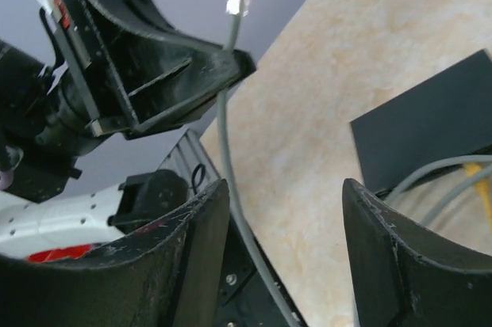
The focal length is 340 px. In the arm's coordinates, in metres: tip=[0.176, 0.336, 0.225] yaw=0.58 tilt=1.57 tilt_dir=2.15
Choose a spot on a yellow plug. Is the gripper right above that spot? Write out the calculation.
Yellow plug: at (474, 168)
Going straight down, the gripper lands at: (453, 296)
Offset right in the image ≈ 0.053 m
Offset up in the image ≈ 0.091 m
Image right, in the arm's axes = (cos(yaw), sin(yaw)) = (cos(0.58), sin(0.58)) = (0.836, 0.548)
Image up, in the arm's axes = (-sin(yaw), cos(yaw)) = (-0.548, 0.836)
Move = offset right * image right + offset up * image up = 0.053 * (0.836, 0.548) + 0.091 * (-0.548, 0.836) = (-0.006, 0.105) m
New position = tip + move = (0.176, 0.336) + (-0.006, 0.105) = (0.170, 0.441) m
Length of the move = sqrt((-0.006)^2 + 0.105^2) = 0.105 m
Lined up (within 0.02 m)? 0.105 >= 0.02, so no
